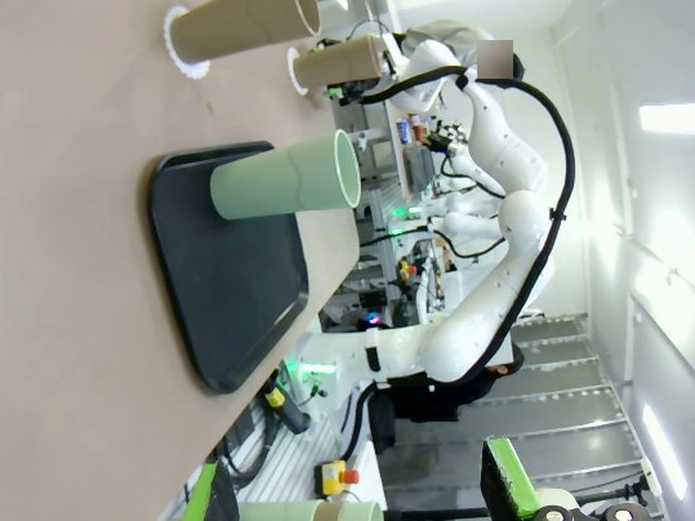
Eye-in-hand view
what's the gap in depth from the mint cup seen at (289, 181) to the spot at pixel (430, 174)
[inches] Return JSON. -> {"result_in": 79.5}
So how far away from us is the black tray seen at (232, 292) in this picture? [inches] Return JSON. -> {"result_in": 21.4}
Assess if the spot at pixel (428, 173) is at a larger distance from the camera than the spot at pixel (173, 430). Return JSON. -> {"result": true}
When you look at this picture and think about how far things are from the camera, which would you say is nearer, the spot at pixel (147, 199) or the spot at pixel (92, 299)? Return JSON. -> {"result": "spot at pixel (92, 299)"}
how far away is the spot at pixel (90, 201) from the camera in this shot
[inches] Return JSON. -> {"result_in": 13.5}
